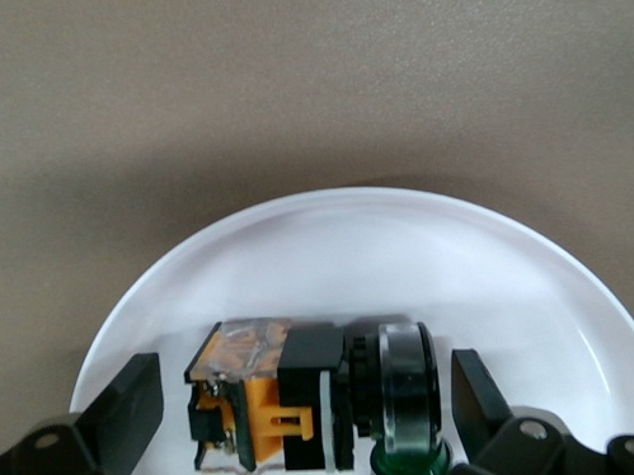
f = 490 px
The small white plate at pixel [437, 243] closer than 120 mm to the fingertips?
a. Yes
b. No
a. Yes
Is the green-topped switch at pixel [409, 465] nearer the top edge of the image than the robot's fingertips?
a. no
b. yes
a. no
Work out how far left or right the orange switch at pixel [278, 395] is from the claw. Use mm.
Left: 5 mm.
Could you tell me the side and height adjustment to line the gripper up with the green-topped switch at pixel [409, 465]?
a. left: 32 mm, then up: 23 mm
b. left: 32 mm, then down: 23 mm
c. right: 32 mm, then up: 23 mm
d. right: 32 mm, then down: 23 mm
d. right: 32 mm, then down: 23 mm
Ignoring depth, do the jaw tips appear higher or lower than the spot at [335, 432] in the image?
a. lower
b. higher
b. higher
